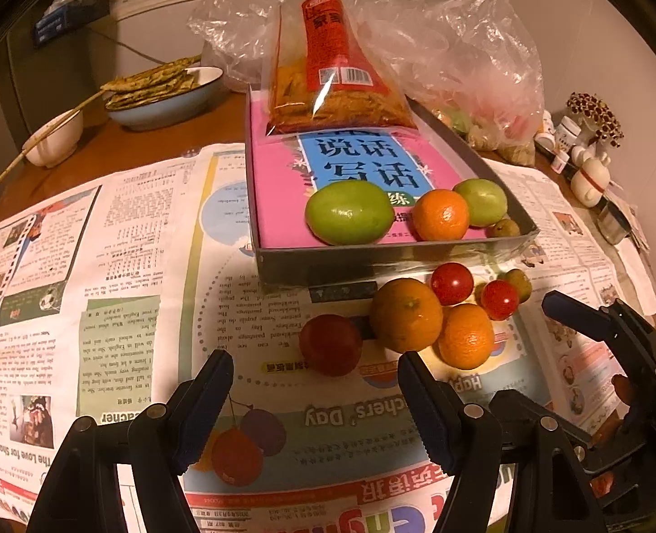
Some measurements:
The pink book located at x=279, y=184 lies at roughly 21.7 centimeters from the camera.
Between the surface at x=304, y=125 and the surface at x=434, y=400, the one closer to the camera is the surface at x=434, y=400.
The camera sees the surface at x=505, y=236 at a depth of 17.2 centimeters.
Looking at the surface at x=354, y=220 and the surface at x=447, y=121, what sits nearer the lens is the surface at x=354, y=220.
